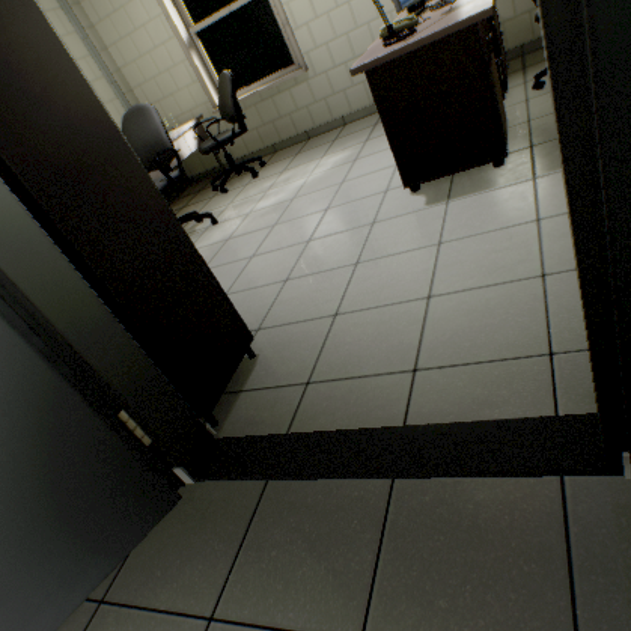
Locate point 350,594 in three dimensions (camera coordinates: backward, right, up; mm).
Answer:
(-1293, 97, -778)

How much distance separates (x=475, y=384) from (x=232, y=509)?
996 mm

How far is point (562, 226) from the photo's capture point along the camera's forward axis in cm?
228

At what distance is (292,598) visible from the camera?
4.44ft

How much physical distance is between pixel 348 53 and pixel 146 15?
242 centimetres

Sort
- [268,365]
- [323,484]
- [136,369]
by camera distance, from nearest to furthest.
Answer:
1. [323,484]
2. [136,369]
3. [268,365]

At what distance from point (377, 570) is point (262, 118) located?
588 cm

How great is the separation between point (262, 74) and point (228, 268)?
11.1 ft

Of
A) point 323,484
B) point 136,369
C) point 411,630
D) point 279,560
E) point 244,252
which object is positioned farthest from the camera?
point 244,252

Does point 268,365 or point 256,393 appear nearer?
point 256,393

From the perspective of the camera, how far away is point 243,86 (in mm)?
6160

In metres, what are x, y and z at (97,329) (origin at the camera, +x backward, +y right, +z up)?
(-1.68, -0.75, -0.05)

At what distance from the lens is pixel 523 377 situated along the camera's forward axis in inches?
65.0

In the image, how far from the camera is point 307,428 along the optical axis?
191 centimetres

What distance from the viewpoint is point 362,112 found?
19.0 feet

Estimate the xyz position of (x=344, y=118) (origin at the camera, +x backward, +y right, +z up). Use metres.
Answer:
(-5.89, 0.35, 2.33)

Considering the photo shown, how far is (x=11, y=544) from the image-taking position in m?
1.48

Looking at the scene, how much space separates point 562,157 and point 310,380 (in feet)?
4.98

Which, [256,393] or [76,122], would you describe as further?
[256,393]

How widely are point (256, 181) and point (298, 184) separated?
3.29 feet

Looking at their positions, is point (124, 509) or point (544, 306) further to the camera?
point (544, 306)

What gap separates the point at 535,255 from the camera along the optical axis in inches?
86.3

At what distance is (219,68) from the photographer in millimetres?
6116
